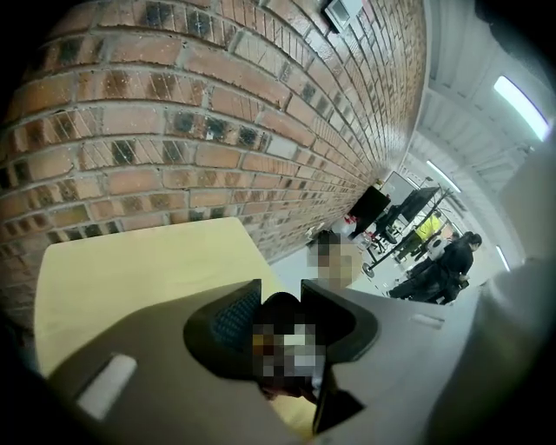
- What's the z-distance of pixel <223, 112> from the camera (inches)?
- Approximately 8.4 inches.
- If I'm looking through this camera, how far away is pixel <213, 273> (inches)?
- Approximately 10.6 inches.
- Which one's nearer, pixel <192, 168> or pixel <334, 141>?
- Pixel <192, 168>.
